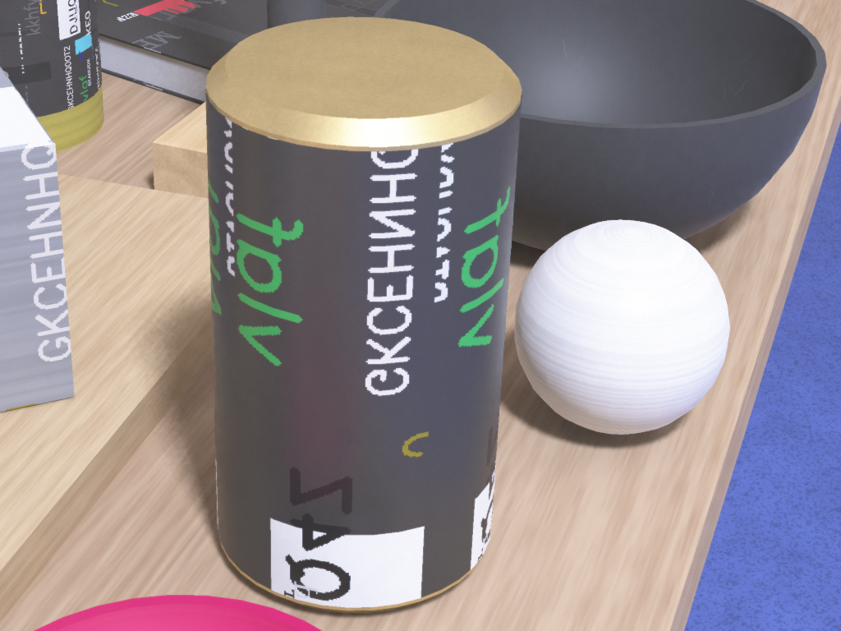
(1) How much distance separates the camera from the can seen at <359, 305>?
Solution: 34.2 centimeters
(2) Would the ball seen at <622, 327> be farther from the viewpoint than the bowl seen at <641, 86>? Yes or no?
Solution: no
(3) Is the surface at <734, 392> less than 30 centimeters from the camera? Yes or no?
Solution: no
(4) The surface at <321, 599> — depth?
Solution: 38.0 centimeters
(5) Need depth of the surface at <461, 320> from the camera.
Solution: 35.4 centimeters
